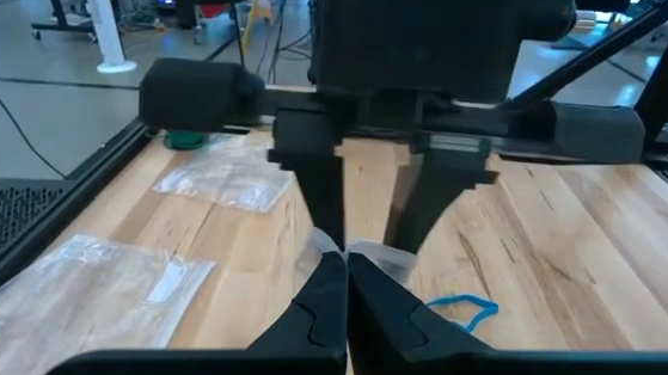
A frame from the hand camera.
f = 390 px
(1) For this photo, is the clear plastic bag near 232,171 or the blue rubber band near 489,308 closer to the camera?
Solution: the blue rubber band
